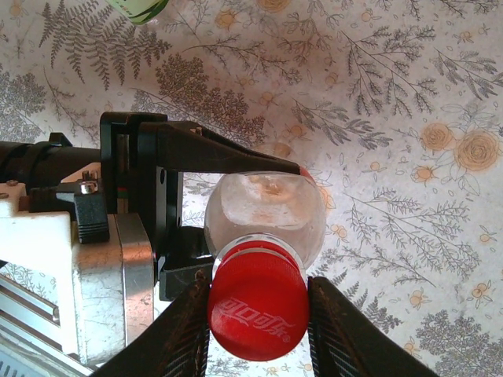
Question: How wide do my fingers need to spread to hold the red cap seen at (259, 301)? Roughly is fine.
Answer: Just about 0.03 metres.

